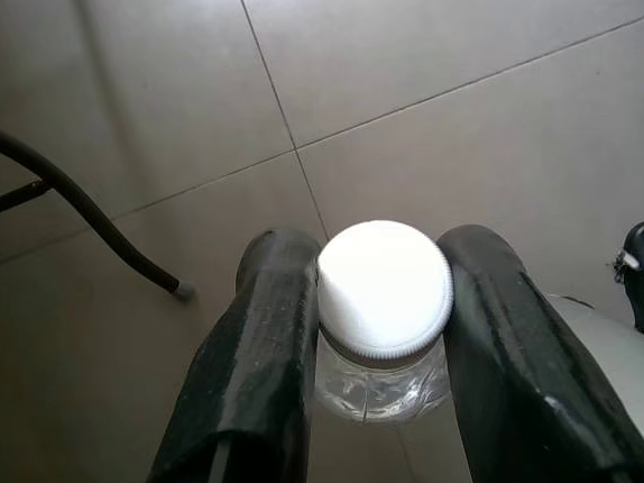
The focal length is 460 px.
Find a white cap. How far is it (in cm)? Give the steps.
Location: (384, 274)
Endpoints: (383, 221), (387, 358)
Size in pixels = sqrt((387 - 383)^2 + (358 - 221)^2) = 137 px
Physical size ≈ 2.8 cm
Depth = focal length * physical size / size in pixels = 460 * 2.8 / 137 = 9.4 cm
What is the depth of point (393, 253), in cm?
9.0
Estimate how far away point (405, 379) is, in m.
0.099
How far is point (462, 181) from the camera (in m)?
0.630
